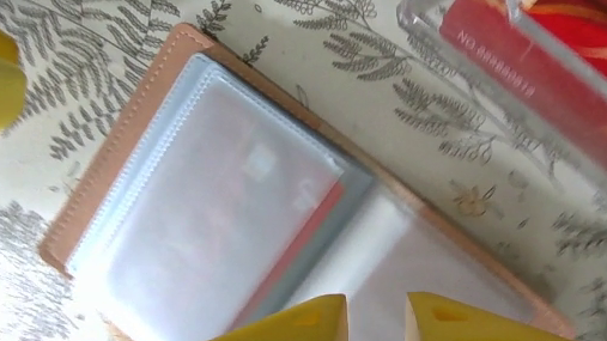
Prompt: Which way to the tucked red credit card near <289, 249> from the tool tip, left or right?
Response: Left, that's it.

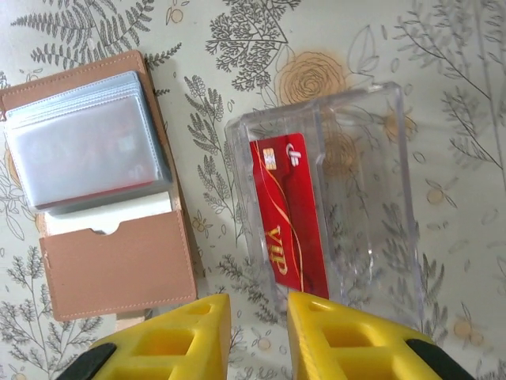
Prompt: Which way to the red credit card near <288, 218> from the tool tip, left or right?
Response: Right, that's it.

